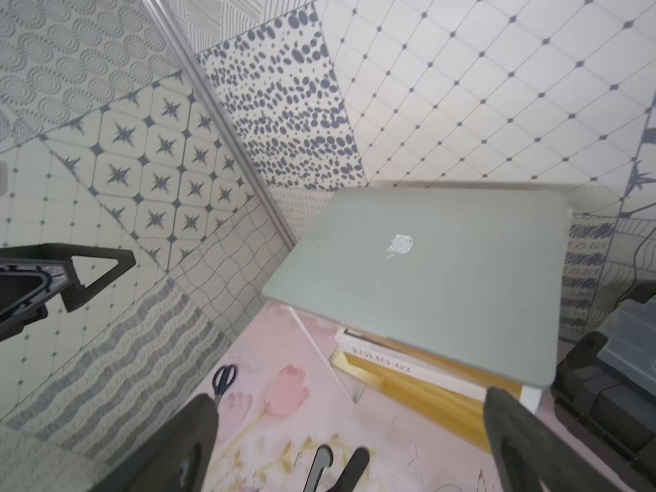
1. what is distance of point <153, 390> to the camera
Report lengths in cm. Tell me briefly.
77.0 cm, roughly.
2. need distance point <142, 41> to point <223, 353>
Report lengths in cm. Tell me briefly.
Close to 76.6 cm.
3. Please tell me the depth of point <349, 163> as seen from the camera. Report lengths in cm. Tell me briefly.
Roughly 62.1 cm.
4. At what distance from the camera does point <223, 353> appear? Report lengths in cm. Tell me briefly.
Depth: 91.0 cm.
